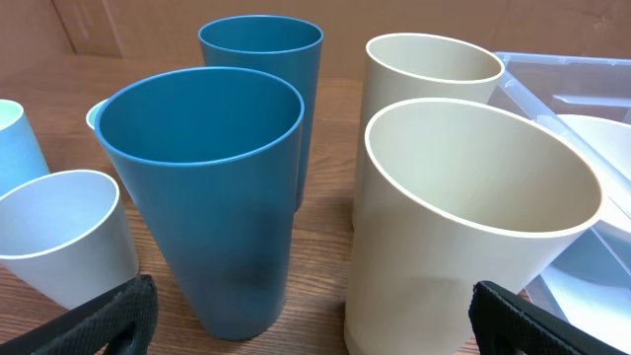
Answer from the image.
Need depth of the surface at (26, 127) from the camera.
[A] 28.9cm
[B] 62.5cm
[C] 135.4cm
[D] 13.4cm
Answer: A
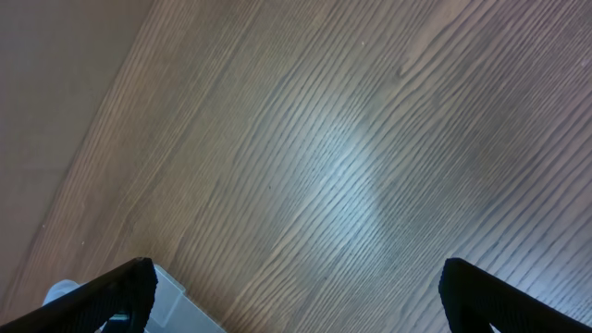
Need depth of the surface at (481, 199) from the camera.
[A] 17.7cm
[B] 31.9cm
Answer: B
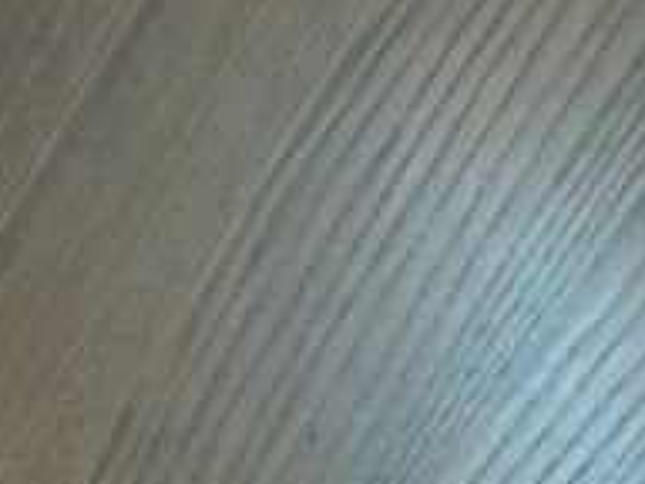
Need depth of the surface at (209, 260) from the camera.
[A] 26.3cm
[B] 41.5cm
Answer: B
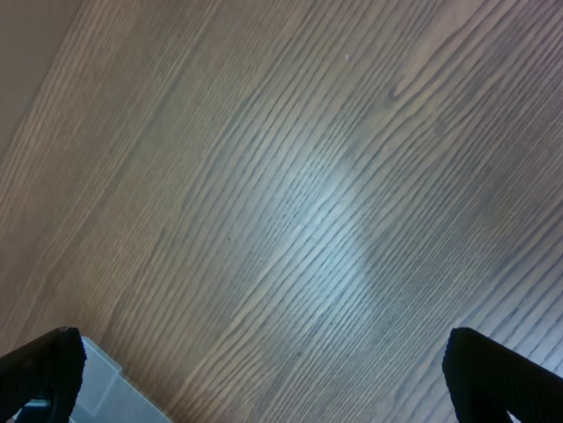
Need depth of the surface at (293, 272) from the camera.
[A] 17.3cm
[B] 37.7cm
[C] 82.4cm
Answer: B
